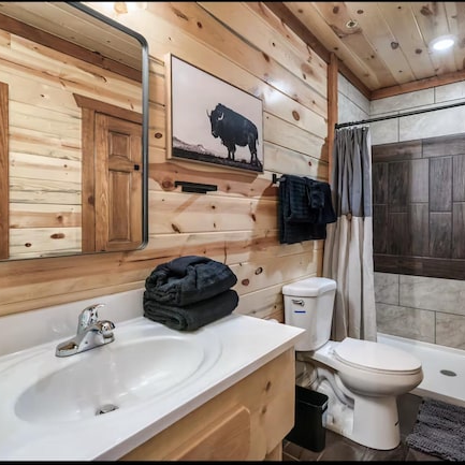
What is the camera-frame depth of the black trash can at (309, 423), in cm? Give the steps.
Edge pixels: (315, 390), (304, 448)
Actual span across the view ≈ 26.8 cm
Apparent span = √((315 - 304)² + (448 - 390)²) = 59 px
Focal length ≈ 320 px
Distance from the camera = focal length · actual span / apparent span = 320 · 26.8 / 59 = 145.4 cm
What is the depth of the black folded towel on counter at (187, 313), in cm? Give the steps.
Edge pixels: (143, 314), (238, 305)
Actual span across the view ≈ 32.2 cm
Apparent span = √((238 - 143)² + (314 - 305)²) = 95 px
Distance from the camera = focal length · actual span / apparent span = 320 · 32.2 / 95 = 108.5 cm
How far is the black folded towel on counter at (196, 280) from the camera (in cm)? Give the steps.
Edge pixels: (144, 297), (231, 269)
Actual span across the view ≈ 31.9 cm
Apparent span = √((231 - 144)² + (297 - 269)²) = 91 px
Distance from the camera = focal length · actual span / apparent span = 320 · 31.9 / 91 = 112.2 cm
